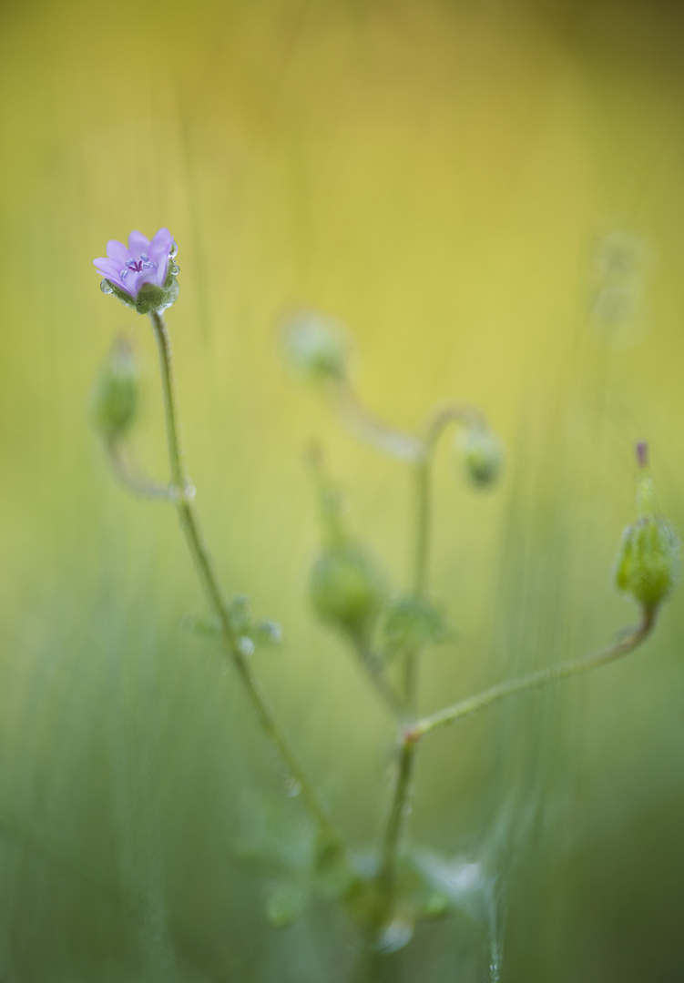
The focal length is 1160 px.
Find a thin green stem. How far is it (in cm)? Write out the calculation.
Position in the image: (212, 582)
Opposite edges: (149, 316), (331, 835)
Size in pixels = sqrt((331 - 149)^2 + (835 - 316)^2) = 550 px
Actual size ≈ 4.3 cm
Depth = focal length * actual size / size in pixels = 1160 * 4.3 / 550 = 9.1 cm
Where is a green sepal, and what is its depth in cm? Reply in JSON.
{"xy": [149, 295], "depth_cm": 8.6}
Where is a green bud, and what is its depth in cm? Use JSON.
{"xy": [117, 392], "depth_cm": 10.6}
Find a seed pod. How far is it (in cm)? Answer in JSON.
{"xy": [346, 589], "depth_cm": 10.4}
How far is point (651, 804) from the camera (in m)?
0.140
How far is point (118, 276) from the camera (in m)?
0.086
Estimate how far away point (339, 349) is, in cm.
12.7
